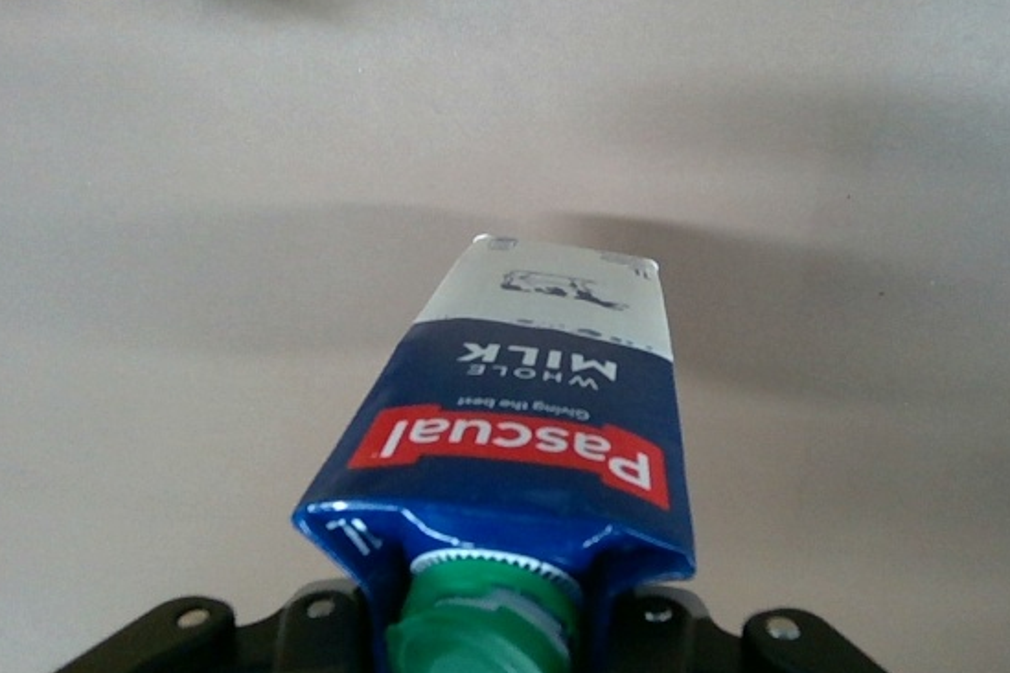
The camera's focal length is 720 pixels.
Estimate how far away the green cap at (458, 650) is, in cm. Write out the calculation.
Real size ≈ 2.8 cm
Opposite edges: (389, 650), (567, 650)
Size in pixels = 567 − 389 = 178 px
Depth = focal length × real size ÷ size in pixels = 720 × 2.8 ÷ 178 = 11.3 cm
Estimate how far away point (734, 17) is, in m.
0.350
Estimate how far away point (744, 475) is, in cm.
43.5
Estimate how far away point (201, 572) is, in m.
0.499
